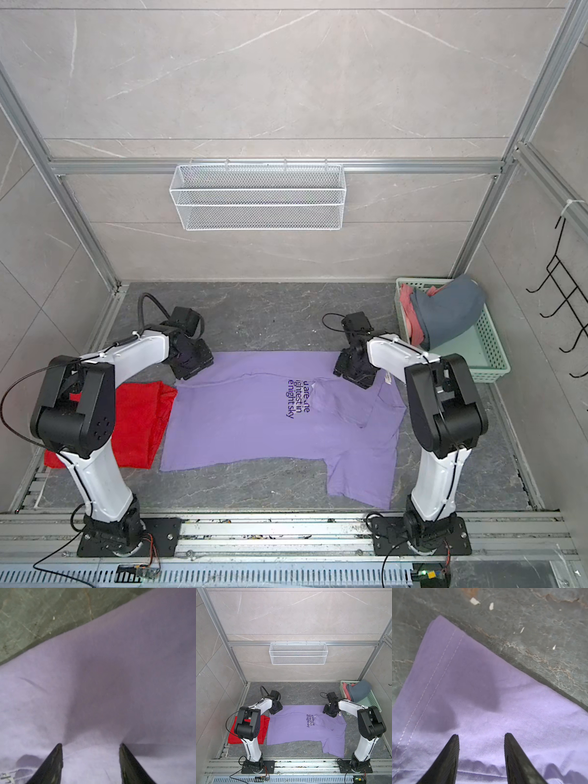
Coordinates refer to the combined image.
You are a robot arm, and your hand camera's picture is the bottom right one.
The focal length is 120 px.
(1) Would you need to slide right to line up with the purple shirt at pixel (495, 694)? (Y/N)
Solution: Y
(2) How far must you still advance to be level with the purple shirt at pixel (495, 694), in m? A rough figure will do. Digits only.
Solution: 0.03
